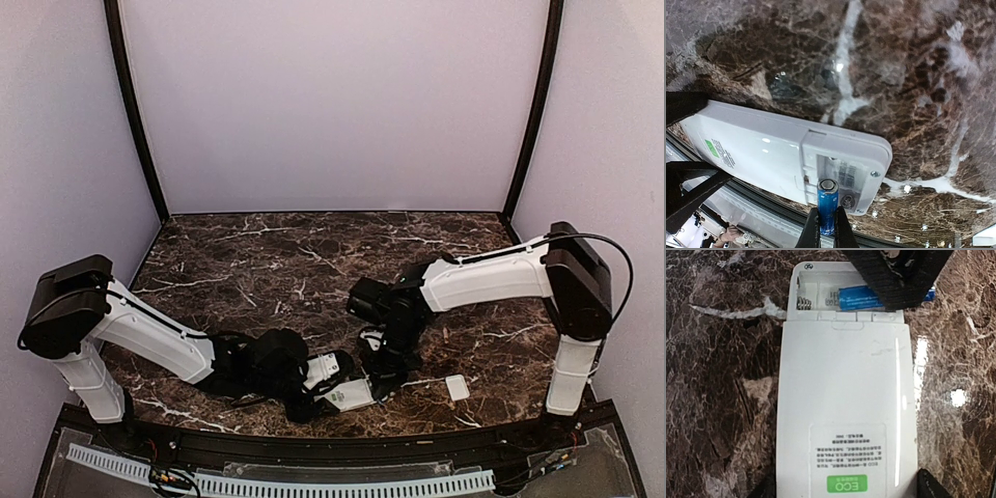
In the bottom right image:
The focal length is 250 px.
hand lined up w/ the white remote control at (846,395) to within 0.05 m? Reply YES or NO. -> YES
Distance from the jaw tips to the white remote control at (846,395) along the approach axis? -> 1.7 cm
